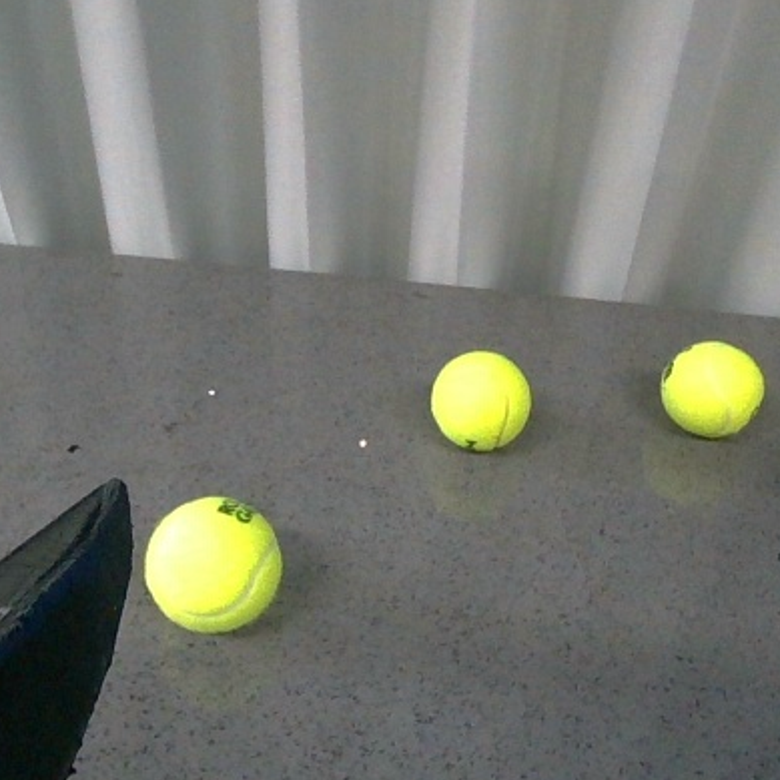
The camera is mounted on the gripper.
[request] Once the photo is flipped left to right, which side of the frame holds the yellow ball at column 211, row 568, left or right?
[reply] right
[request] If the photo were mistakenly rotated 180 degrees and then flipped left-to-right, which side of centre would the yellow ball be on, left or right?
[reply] left
